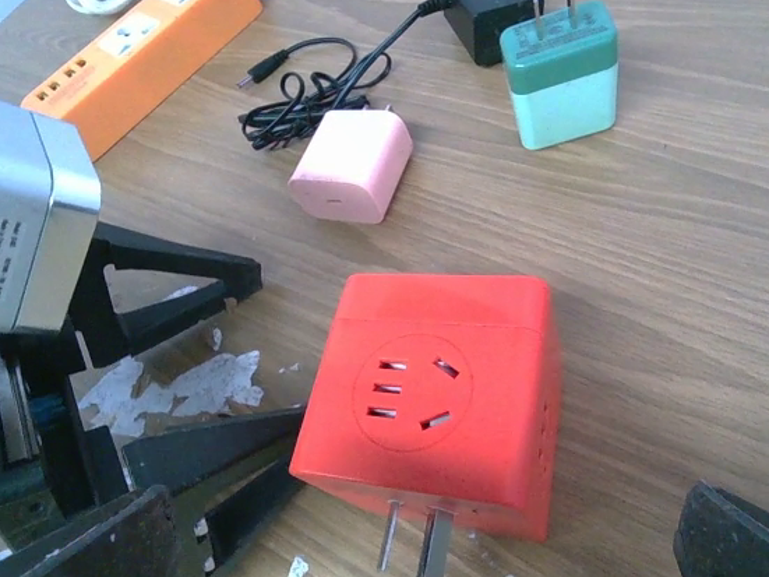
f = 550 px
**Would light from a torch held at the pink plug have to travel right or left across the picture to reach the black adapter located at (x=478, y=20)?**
Right.

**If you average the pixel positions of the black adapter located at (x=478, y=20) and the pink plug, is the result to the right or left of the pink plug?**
Right.

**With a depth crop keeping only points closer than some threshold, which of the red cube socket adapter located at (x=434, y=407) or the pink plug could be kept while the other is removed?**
The red cube socket adapter.

